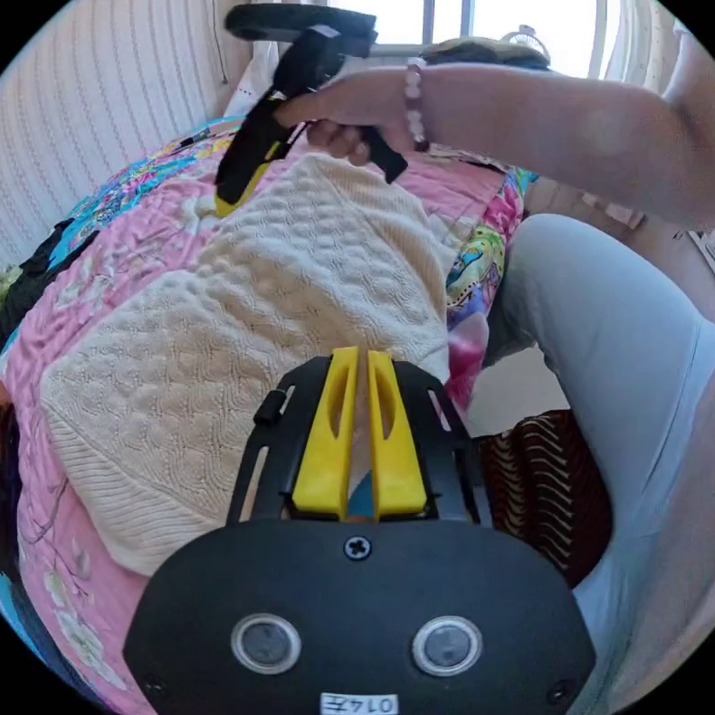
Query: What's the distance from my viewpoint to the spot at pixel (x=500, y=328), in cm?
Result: 40.1 centimetres
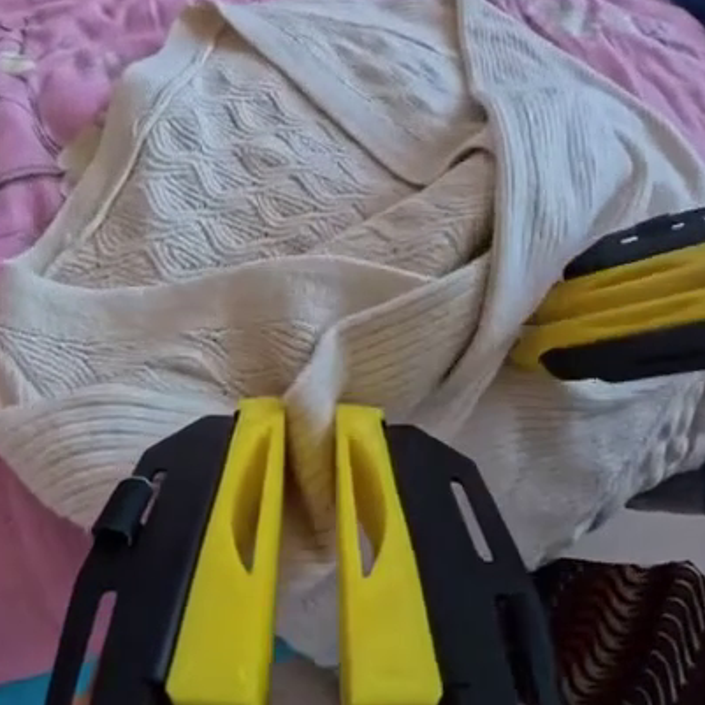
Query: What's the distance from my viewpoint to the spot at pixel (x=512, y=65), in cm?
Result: 30.6 centimetres
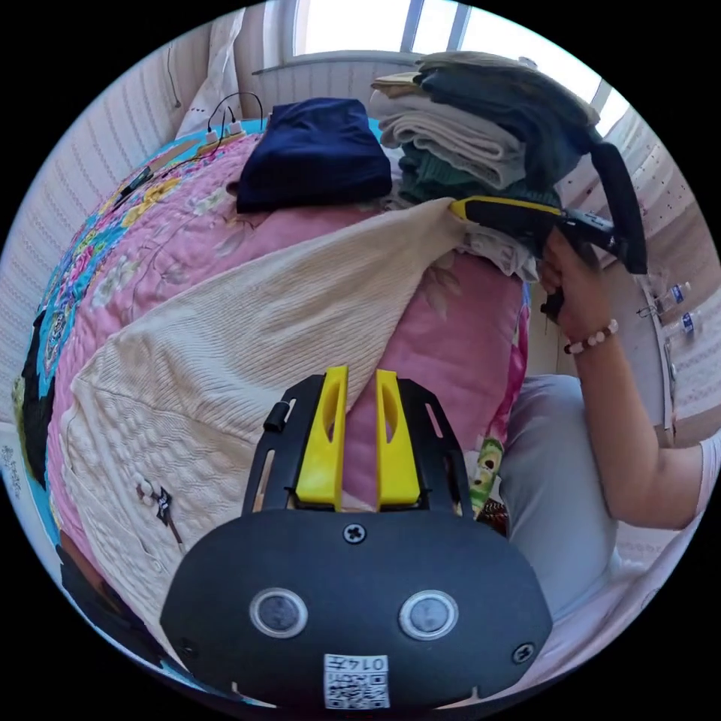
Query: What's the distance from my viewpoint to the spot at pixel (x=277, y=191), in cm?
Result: 23.8 centimetres
